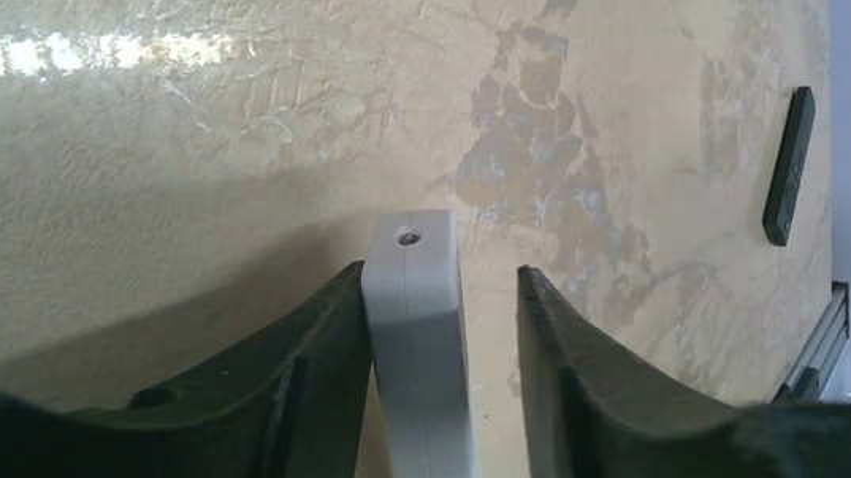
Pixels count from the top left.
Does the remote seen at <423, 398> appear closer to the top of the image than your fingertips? No
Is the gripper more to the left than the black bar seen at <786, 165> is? Yes
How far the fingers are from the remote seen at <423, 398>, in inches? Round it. 1 in
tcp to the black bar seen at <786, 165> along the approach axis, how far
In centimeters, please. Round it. 26 cm
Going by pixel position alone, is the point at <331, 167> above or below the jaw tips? Above
